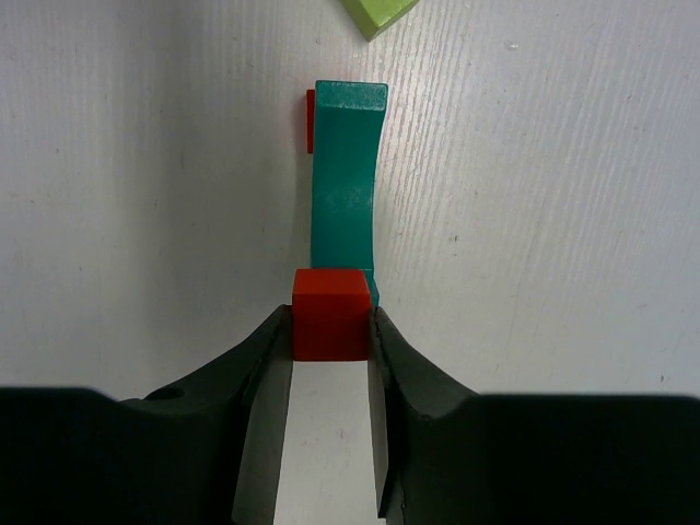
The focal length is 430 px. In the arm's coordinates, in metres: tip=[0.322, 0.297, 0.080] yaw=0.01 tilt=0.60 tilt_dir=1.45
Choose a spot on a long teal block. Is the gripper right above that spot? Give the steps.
Long teal block: pixel (351, 108)
Where the gripper would land: (332, 316)
Gap right in the image ≈ 0.008 m
Gap up in the image ≈ 0.069 m
Image right, in the arm's axes = (cos(yaw), sin(yaw)) = (cos(0.01), sin(0.01)) = (1.000, 0.010)
Image up, in the arm's axes = (-sin(yaw), cos(yaw)) = (-0.010, 1.000)
Move = gap right * image right + gap up * image up = 0.008 * (1.000, 0.010) + 0.069 * (-0.010, 1.000) = (0.007, 0.069) m
Goal = tip + move = (0.322, 0.297) + (0.007, 0.069) = (0.329, 0.366) m
Distance to move = sqrt(0.007^2 + 0.069^2) = 0.069 m
Lined up (within 0.02 m)? 0.069 >= 0.02, so no
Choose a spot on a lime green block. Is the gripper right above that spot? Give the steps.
Lime green block: pixel (375, 19)
Where the gripper would land: (332, 316)
Gap right in the image ≈ 0.019 m
Gap up in the image ≈ 0.103 m
Image right, in the arm's axes = (cos(yaw), sin(yaw)) = (cos(0.01), sin(0.01)) = (1.000, 0.010)
Image up, in the arm's axes = (-sin(yaw), cos(yaw)) = (-0.010, 1.000)
Move = gap right * image right + gap up * image up = 0.019 * (1.000, 0.010) + 0.103 * (-0.010, 1.000) = (0.018, 0.103) m
Goal = tip + move = (0.322, 0.297) + (0.018, 0.103) = (0.340, 0.400) m
Distance to move = sqrt(0.018^2 + 0.103^2) = 0.105 m
Lined up (within 0.02 m)? 0.105 >= 0.02, so no
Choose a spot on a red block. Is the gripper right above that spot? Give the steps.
Red block: pixel (331, 301)
Where the gripper would land: (332, 316)
Gap right in the image ≈ 0.000 m
Gap up in the image ≈ 0.009 m
Image right, in the arm's axes = (cos(yaw), sin(yaw)) = (cos(0.01), sin(0.01)) = (1.000, 0.010)
Image up, in the arm's axes = (-sin(yaw), cos(yaw)) = (-0.010, 1.000)
Move = gap right * image right + gap up * image up = 0.000 * (1.000, 0.010) + 0.009 * (-0.010, 1.000) = (0.000, 0.009) m
Goal = tip + move = (0.322, 0.297) + (0.000, 0.009) = (0.322, 0.306) m
Distance to move = sqrt(0.000^2 + 0.009^2) = 0.009 m
Lined up (within 0.02 m)? 0.009 < 0.02, so yes
